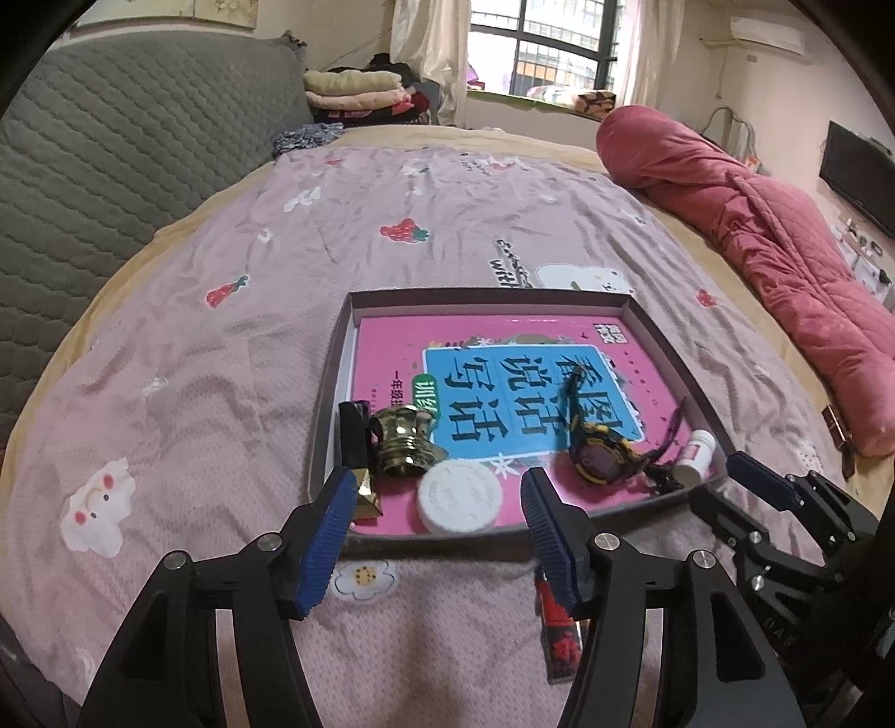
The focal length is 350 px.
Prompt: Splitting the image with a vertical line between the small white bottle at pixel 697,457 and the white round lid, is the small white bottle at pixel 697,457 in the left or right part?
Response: right

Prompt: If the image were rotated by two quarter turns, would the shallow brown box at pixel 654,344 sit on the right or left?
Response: left

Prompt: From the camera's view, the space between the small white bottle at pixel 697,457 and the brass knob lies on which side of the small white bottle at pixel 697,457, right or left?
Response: left

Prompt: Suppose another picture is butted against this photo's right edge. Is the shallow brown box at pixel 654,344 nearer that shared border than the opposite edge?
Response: yes

